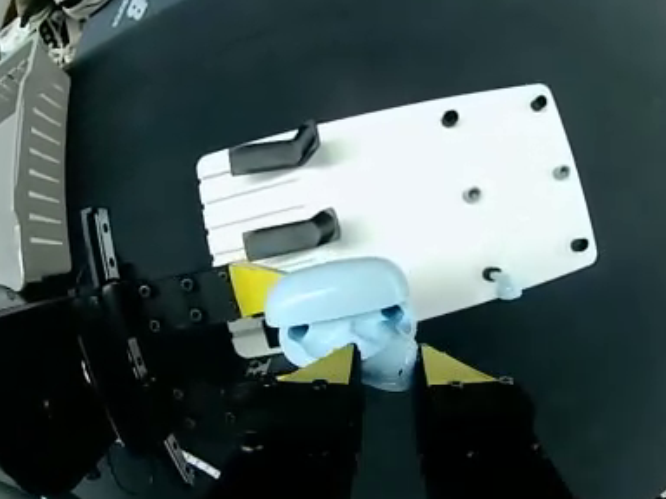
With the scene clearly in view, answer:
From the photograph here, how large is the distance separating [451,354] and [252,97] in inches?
10.23

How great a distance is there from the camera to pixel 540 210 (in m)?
0.249

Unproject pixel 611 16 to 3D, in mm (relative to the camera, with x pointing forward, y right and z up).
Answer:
(246, 291, 247)

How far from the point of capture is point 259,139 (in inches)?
10.95

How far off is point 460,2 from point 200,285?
1.037 feet

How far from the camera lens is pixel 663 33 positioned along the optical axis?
0.237 meters

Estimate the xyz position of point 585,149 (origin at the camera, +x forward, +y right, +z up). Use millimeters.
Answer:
(251, 215, 83)

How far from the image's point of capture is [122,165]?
0.960 ft

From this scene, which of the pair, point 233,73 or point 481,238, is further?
point 233,73

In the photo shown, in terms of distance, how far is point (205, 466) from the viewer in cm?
27.9

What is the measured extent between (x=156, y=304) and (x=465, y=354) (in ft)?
0.725

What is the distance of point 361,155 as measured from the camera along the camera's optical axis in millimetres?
262

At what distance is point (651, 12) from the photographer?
9.38 inches

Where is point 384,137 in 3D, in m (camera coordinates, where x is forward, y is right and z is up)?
(0.261, 0.037, 0.083)

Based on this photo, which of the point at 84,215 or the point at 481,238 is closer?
the point at 84,215

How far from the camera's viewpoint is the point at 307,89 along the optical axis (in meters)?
0.275

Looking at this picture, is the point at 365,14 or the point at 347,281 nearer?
the point at 347,281

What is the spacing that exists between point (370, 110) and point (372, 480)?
31.0 centimetres

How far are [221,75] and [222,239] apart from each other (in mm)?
143

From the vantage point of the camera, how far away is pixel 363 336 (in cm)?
11.2

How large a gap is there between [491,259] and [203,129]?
254 millimetres
